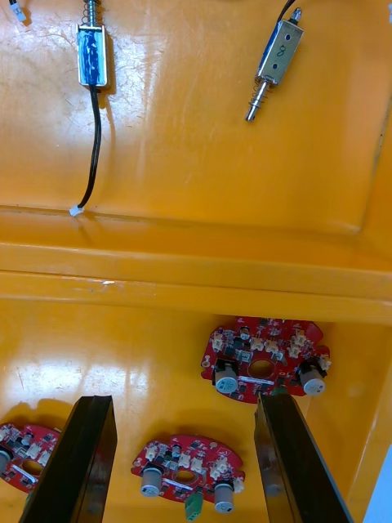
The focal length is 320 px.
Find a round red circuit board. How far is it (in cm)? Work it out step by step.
Pixel: (202, 463)
Endpoints: (131, 468), (238, 468)
Size in pixels = 238 - 131 = 107 px
Actual size: about 8.9 cm
Distance from the camera = focal length * actual size / size in pixels = 320 * 8.9 / 107 = 26.6 cm
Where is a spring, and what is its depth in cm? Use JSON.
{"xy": [93, 13], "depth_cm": 17.3}
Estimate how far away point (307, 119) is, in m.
0.201
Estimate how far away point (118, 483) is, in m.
0.281
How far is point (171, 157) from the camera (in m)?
0.205
